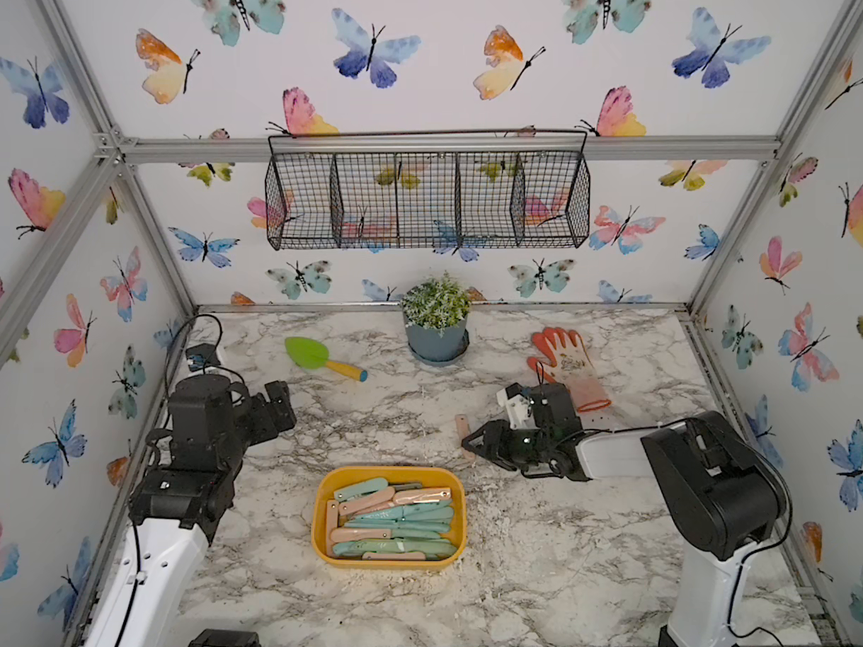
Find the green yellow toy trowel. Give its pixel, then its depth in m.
(310, 352), 1.161 m
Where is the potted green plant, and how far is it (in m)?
(436, 309), 1.010 m
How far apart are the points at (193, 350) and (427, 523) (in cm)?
47.3
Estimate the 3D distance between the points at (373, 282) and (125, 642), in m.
0.916
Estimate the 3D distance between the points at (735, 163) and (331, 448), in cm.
92.8
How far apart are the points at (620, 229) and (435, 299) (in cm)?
44.6
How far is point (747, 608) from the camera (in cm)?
82.7
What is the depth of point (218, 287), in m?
1.229
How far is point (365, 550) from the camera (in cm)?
85.1
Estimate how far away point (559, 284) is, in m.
1.237
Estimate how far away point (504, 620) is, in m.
0.815
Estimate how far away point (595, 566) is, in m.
0.865
